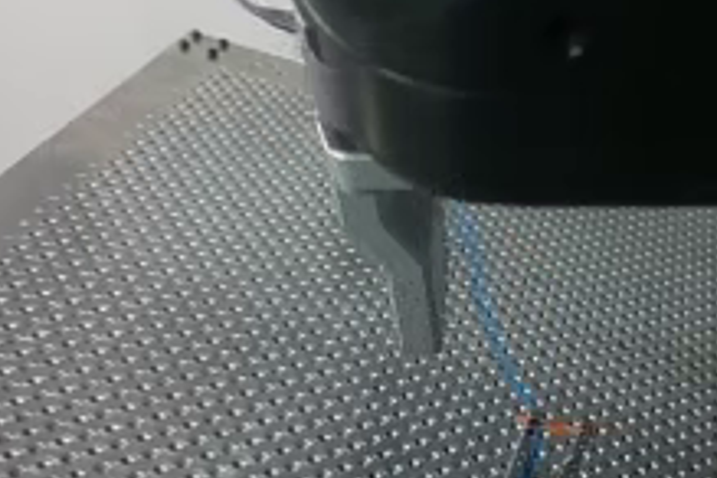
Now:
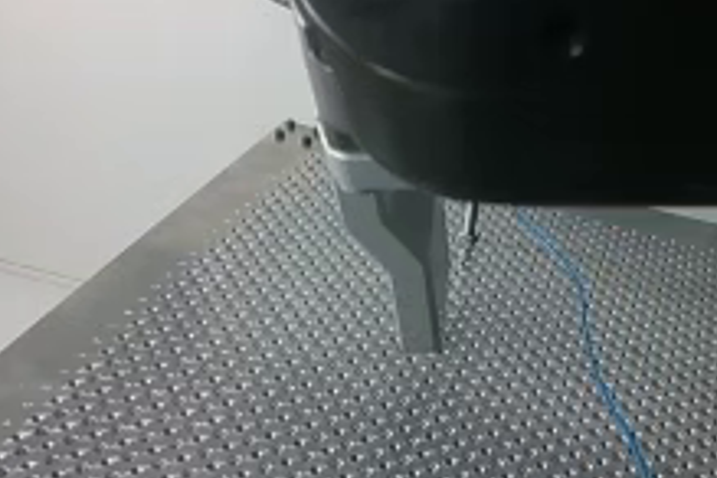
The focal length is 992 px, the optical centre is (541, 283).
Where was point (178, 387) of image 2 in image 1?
[76, 300]
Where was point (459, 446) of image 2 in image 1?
[360, 366]
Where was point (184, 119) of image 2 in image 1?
[85, 23]
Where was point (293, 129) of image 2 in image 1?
[198, 40]
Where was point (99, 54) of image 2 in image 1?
out of view
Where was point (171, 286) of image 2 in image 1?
[70, 198]
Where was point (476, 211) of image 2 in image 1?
hidden
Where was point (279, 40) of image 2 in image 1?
out of view
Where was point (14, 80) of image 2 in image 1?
out of view
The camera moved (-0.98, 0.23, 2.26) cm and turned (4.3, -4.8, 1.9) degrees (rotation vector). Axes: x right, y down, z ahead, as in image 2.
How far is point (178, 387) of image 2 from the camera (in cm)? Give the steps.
Match in image 1: (76, 300)
Lens distortion: small
Without the rotation = (76, 300) rotated by (-4.3, 4.8, -1.9) degrees = (174, 386)
Disparity in x = 174 - 178 = -4 px, too small to triangulate
Estimated depth ~ 69.2 cm
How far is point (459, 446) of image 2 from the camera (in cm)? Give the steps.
Match in image 1: (360, 366)
Lens distortion: small
Without the rotation = (360, 366) rotated by (-4.3, 4.8, -1.9) degrees = (448, 445)
Disparity in x = 448 - 459 = -11 px
Pixels from centre = 448 - 541 = -93 px
Depth = (focal length * move right - pixels from centre * move ahead) / disparity = (992 * (-0.98) - (-93) * 2.26) / (-11) = (-972.16 - (-210.18)) / (-11) = -761.98 / (-11) = 69.3 cm
